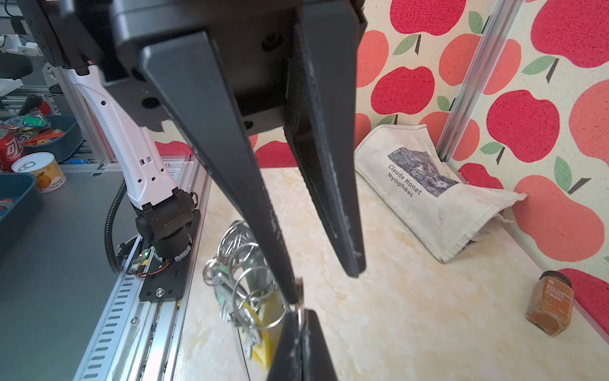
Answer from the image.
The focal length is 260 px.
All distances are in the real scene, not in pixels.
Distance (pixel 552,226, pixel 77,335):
0.907 meters.
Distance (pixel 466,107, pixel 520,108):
0.148 meters.
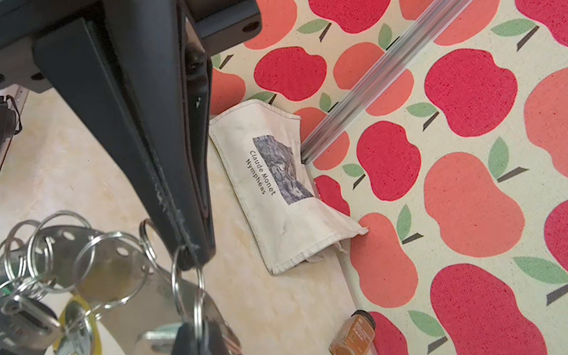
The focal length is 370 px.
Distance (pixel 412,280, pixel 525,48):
0.443 meters.
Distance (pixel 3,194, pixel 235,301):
0.405 meters.
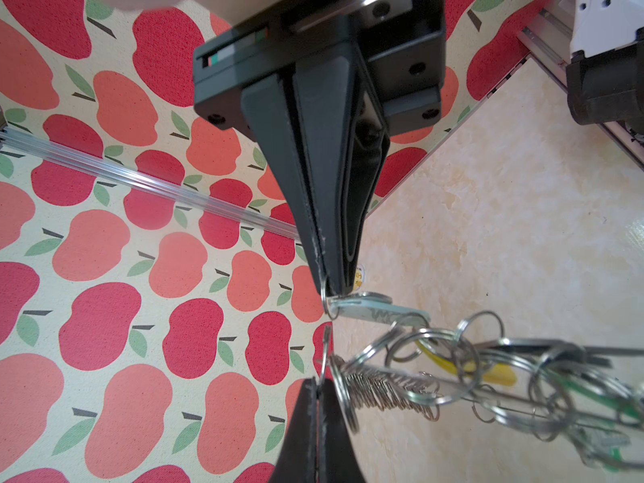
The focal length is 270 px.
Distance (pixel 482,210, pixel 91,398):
0.843 meters.
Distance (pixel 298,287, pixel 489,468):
0.622 meters.
